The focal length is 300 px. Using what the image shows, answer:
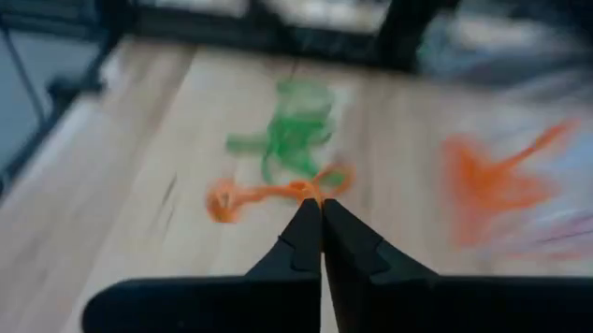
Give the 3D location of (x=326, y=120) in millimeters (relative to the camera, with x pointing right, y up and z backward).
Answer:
(33, 51, -333)

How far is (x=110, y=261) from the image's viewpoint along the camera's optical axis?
225 millimetres

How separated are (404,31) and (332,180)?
213 mm

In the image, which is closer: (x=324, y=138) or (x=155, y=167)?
(x=155, y=167)

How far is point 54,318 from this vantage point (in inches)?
7.92

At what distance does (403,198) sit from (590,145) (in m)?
0.260

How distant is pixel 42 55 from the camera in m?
0.347

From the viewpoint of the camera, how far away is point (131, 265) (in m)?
0.226

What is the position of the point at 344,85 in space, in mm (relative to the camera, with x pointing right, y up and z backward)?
(59, 99, -371)

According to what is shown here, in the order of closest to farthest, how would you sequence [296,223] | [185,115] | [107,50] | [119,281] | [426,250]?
[296,223]
[119,281]
[426,250]
[185,115]
[107,50]

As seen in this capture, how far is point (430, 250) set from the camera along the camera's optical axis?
257mm

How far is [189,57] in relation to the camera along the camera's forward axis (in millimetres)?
373

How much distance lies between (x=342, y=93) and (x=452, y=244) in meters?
0.202

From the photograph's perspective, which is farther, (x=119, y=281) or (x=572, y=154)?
(x=572, y=154)

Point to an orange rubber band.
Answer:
(264, 194)

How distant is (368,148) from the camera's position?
31.7 cm

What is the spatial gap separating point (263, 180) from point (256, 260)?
7.5 centimetres

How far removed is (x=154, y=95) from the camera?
0.329 meters
